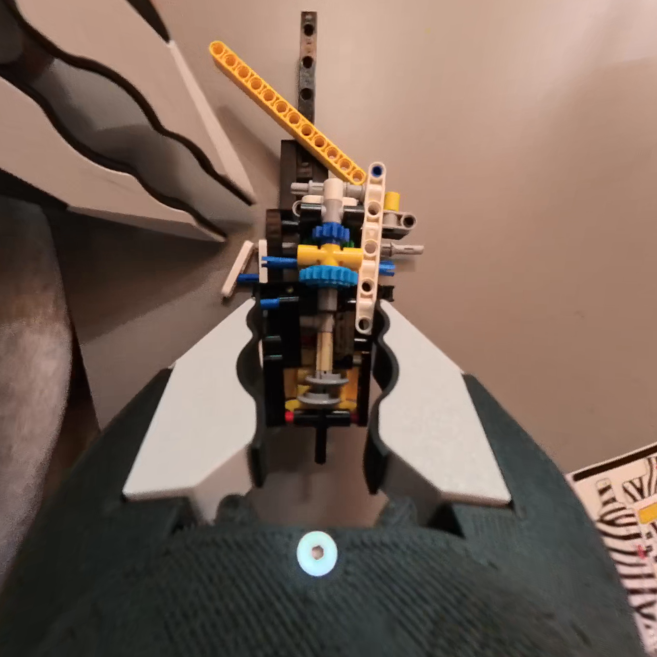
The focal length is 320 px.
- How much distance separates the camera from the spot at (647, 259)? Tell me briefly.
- Roughly 7.6 in.
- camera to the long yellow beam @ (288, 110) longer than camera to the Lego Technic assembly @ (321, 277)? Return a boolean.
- true
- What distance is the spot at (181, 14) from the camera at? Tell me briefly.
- I'd estimate 6.7 in.
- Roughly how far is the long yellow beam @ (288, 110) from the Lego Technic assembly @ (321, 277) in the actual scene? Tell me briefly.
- Somewhere around 3.6 in.
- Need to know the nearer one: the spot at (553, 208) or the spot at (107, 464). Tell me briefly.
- Looks like the spot at (107, 464).
